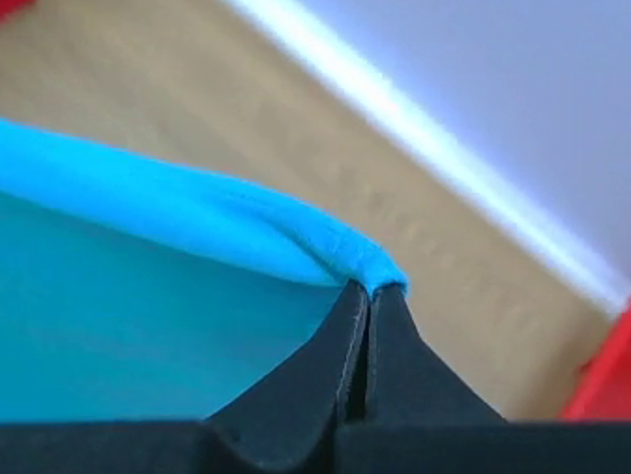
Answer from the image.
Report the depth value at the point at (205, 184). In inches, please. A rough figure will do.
7 inches
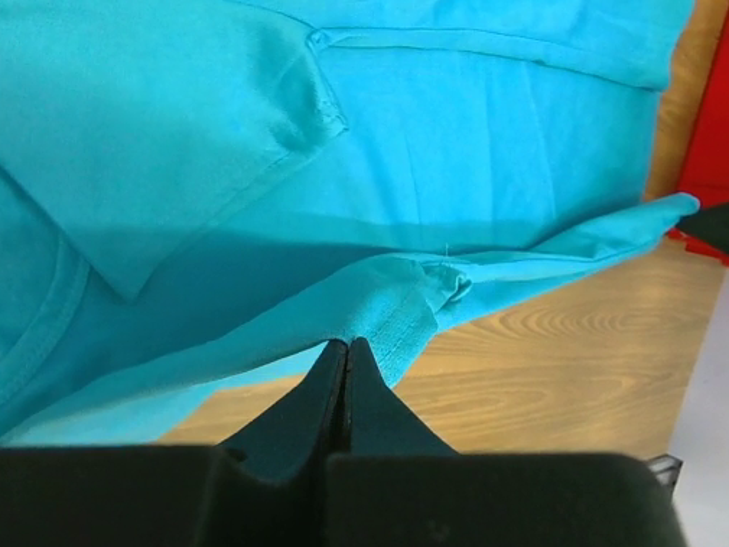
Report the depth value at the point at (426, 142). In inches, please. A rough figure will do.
14 inches
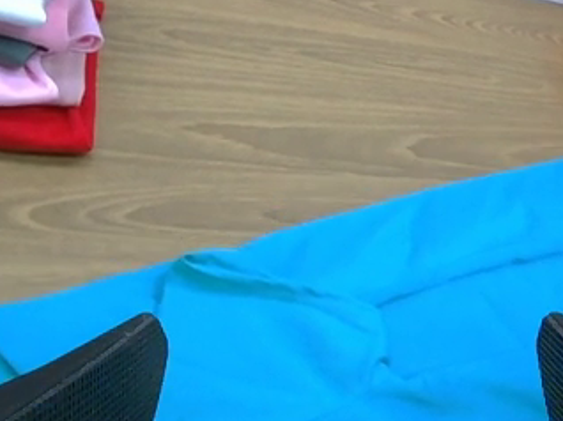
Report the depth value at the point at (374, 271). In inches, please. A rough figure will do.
20 inches
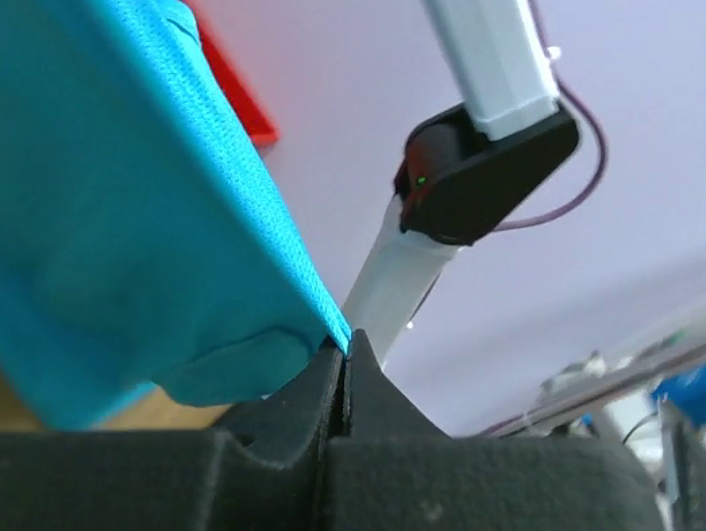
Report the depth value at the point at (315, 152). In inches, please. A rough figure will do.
34 inches
